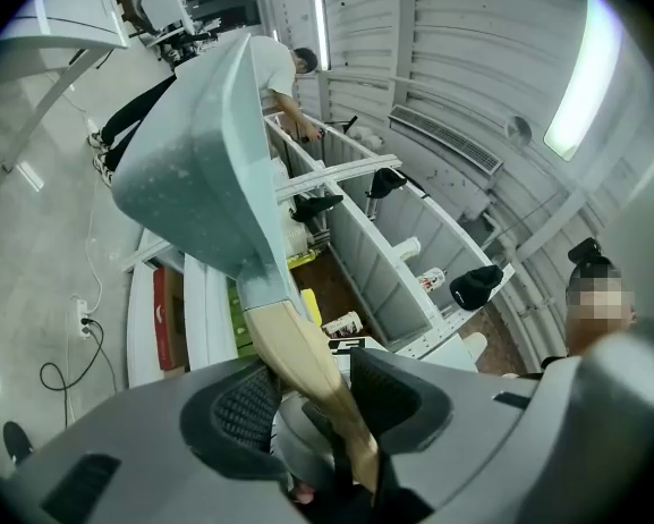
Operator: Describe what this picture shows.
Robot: A gripper holds a pale object by its handle in a workshop-like room with divided white bins of assorted items and two people nearby.
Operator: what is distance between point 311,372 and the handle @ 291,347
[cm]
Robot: 2.3 centimeters.
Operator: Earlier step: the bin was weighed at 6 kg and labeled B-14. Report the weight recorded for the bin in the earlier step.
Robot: 6 kg
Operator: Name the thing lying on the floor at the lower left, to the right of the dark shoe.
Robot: A black cable
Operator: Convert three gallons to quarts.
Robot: Three gallons is equal to 12 quarts.
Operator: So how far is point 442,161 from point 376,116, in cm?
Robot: 168.6 centimeters.
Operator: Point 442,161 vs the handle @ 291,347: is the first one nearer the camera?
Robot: No.
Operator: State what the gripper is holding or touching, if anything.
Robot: The gripper is holding the cream-colored handle of a pale blue-gray, broad-ended object.
